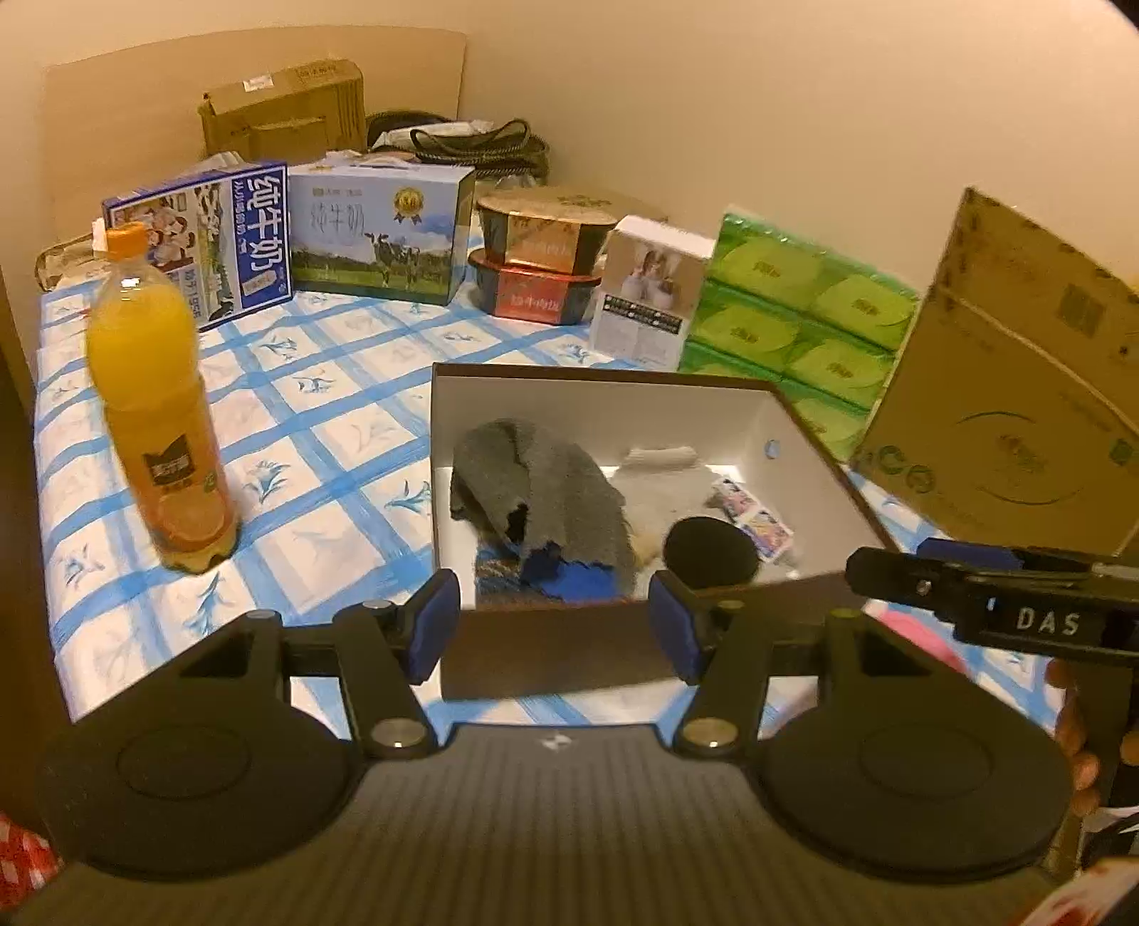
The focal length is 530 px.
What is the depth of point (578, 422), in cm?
50.4
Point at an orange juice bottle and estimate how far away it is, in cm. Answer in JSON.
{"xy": [140, 326], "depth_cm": 25.4}
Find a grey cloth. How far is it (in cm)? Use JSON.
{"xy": [539, 490], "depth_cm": 38.8}
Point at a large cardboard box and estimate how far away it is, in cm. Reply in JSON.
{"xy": [1002, 429], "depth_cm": 45.6}
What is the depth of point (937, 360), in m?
0.499
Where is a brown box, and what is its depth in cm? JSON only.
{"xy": [294, 114], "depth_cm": 100.5}
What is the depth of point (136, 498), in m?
0.308
